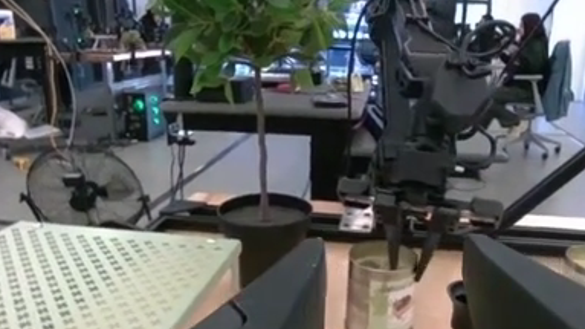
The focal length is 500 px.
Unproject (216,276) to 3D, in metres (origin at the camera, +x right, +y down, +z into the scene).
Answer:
(-0.060, 0.089, 0.403)

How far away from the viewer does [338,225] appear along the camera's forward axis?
808mm

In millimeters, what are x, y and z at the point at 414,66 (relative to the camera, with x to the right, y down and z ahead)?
(146, -116, 577)

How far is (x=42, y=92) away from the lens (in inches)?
157.71

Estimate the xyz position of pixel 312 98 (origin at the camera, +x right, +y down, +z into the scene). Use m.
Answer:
(0.052, -0.161, 1.214)

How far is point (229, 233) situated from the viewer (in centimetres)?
61.9

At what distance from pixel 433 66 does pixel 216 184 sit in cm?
271.1

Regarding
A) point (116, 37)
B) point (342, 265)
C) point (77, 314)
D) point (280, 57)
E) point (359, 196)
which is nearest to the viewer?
point (77, 314)

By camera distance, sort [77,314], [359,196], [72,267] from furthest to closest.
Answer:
[359,196] > [72,267] > [77,314]

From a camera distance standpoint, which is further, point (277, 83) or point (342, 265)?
point (277, 83)

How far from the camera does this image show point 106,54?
4126 mm

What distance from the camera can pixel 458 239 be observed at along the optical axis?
749mm

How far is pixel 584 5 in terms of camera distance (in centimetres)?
445.4

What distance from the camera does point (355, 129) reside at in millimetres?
1098

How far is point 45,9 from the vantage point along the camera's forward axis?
13.268ft

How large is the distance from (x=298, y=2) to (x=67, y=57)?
3962 millimetres

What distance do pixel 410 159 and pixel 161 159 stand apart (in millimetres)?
3421

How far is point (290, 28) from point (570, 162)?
1.516 ft

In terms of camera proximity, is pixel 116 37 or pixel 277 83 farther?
pixel 116 37

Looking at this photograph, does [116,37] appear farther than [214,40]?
Yes

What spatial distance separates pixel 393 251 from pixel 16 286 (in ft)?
1.123

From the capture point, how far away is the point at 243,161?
3675 millimetres
